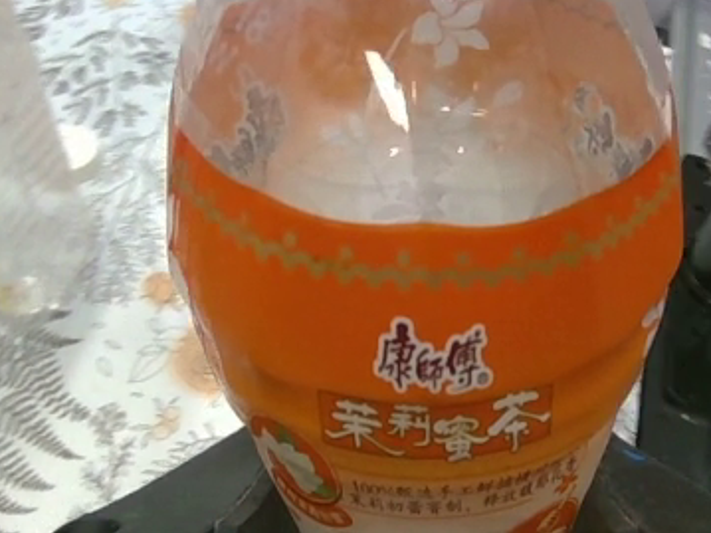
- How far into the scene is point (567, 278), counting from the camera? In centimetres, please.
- 6.7 centimetres, roughly.
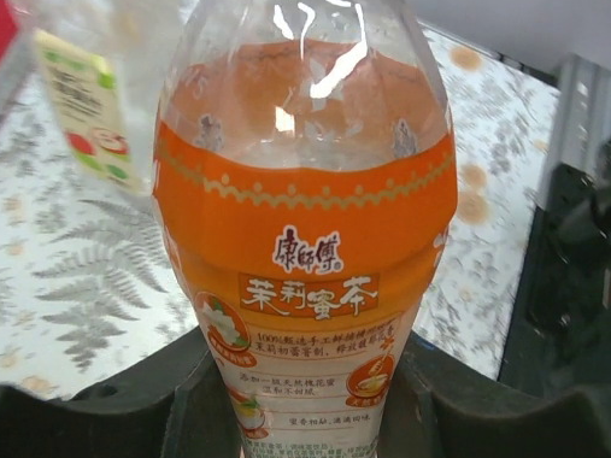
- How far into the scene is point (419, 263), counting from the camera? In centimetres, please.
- 7.8 centimetres, roughly.
